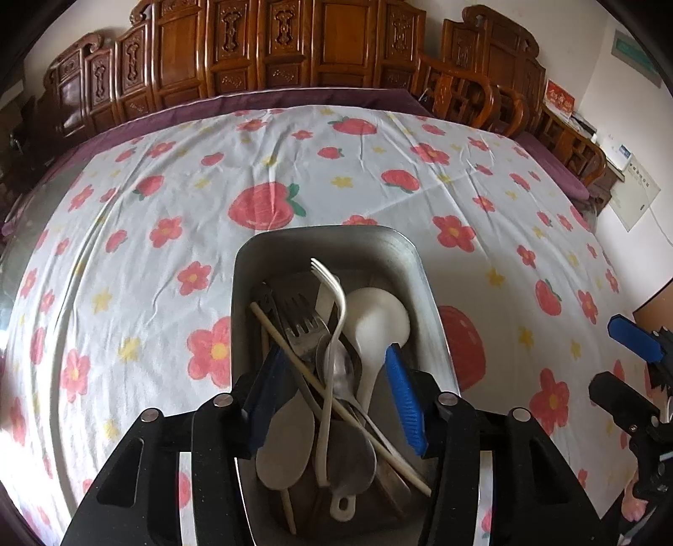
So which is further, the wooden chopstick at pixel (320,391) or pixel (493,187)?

Pixel (493,187)

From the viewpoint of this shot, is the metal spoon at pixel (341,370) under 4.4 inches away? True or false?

False

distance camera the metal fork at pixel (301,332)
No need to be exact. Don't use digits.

Seven inches

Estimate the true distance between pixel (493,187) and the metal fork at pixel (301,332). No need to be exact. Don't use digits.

Fourteen inches

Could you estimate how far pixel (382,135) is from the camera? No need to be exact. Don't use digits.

Fifteen inches

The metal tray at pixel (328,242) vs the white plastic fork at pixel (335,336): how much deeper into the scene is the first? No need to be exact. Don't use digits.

One inch

